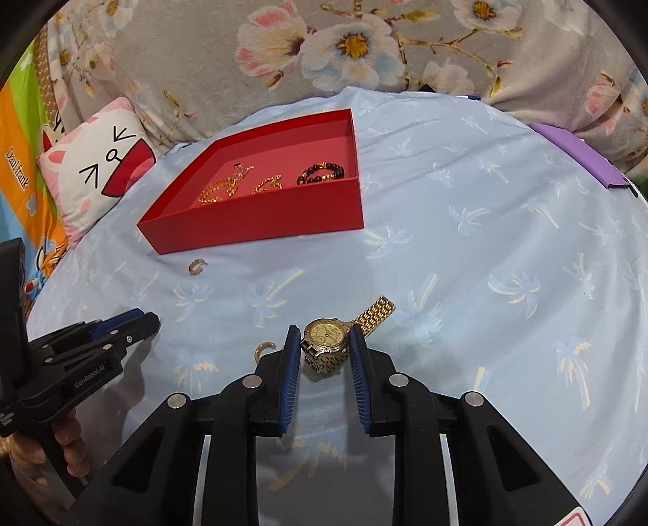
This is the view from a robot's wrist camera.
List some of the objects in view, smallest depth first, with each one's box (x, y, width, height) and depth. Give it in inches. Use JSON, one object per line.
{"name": "red box", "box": [137, 110, 227, 144], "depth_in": 7.6}
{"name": "gold hoop earring", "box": [188, 259, 19, 17], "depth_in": 8.7}
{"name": "black beaded bracelet", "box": [296, 162, 48, 23], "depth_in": 10.8}
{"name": "gold hoop earring", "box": [253, 174, 29, 20], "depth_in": 11.8}
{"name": "gold bracelet", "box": [198, 163, 56, 41], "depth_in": 12.8}

